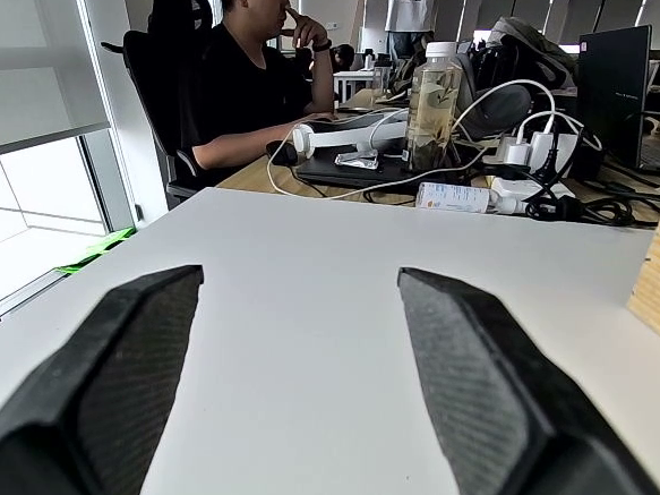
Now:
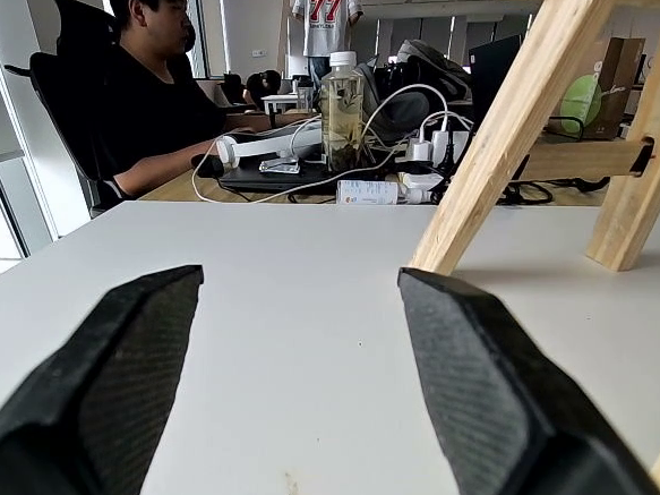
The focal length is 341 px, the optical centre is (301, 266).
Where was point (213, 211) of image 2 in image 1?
[286, 205]
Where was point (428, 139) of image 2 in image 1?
[527, 141]
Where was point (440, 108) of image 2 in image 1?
[546, 107]
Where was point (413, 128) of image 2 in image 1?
[509, 126]
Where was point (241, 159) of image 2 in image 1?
[316, 149]
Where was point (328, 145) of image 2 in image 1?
[412, 141]
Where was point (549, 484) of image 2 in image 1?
on the gripper
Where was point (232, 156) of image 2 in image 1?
[307, 146]
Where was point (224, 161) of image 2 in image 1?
[299, 150]
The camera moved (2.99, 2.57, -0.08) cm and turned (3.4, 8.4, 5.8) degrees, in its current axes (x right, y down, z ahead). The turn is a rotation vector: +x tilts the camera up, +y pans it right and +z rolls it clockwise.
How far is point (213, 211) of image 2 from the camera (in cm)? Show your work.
Same point in image 1: (286, 205)
Lens distortion: small
With the camera's turn undone = (286, 205) rotated by (-3.4, -8.4, -5.8) degrees = (230, 229)
Shift in y = 229 - 211 = 18 px
Pixels from centre = 229 - 266 = -37 px
Depth = (focal length * move down - pixels from centre * move ahead) / shift = (341 * 2.57 - (-37) * (-0.08)) / 18 = (876.37 - 2.96) / 18 = 873.41 / 18 = 48.5 cm
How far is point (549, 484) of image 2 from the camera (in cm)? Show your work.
Same point in image 1: it moves with the camera, so can't triangulate
Estimated depth ~ 5.0 cm
